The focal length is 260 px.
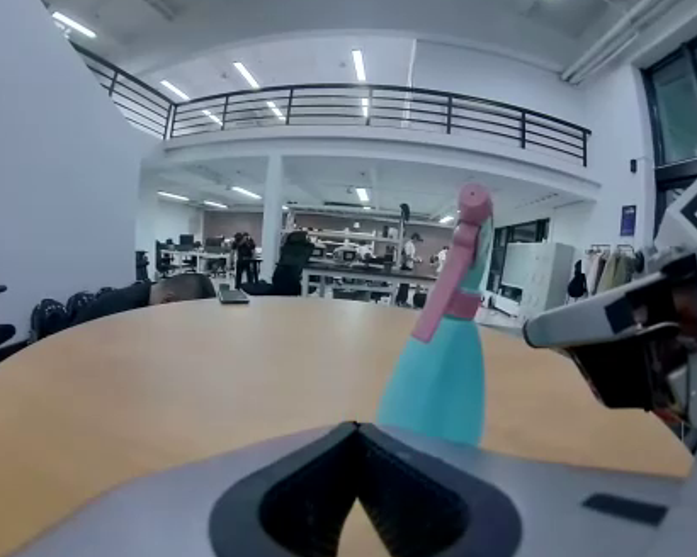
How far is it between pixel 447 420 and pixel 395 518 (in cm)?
7.8

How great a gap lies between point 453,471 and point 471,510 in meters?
0.016

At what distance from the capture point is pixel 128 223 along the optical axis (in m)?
2.179

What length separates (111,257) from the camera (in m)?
1.991

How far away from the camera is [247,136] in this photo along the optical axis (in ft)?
11.274

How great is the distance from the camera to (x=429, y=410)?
0.456 feet

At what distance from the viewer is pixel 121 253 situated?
2.120m

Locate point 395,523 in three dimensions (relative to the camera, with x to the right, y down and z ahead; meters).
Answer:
(0.018, 0.091, 0.071)

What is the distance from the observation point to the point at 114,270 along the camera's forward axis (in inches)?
80.31

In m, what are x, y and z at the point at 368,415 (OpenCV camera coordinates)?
(0.021, 0.144, 0.247)

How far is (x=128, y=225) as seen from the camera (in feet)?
7.149

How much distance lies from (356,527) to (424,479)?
114 millimetres

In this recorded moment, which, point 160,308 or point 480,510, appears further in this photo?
point 160,308

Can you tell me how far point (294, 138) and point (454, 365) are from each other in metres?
3.950

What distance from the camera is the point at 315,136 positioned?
131.68 inches

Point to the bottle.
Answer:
[436, 360]
